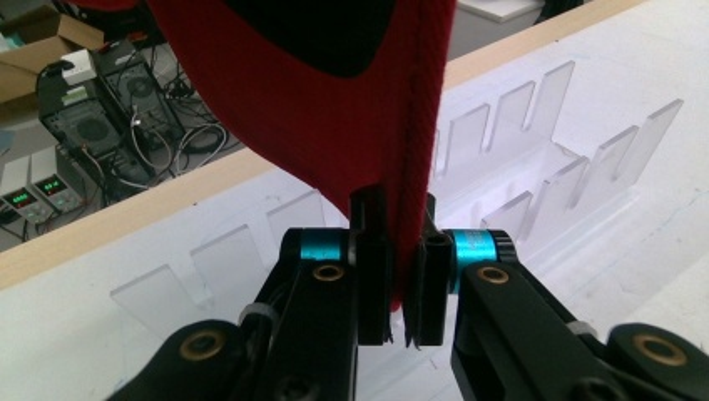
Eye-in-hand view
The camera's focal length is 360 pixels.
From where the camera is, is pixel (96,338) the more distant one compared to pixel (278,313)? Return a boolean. True
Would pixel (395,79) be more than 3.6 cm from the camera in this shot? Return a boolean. True
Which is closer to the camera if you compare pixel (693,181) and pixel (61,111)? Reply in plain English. Going with pixel (693,181).
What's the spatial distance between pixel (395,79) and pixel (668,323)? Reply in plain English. roughly 20.4 cm
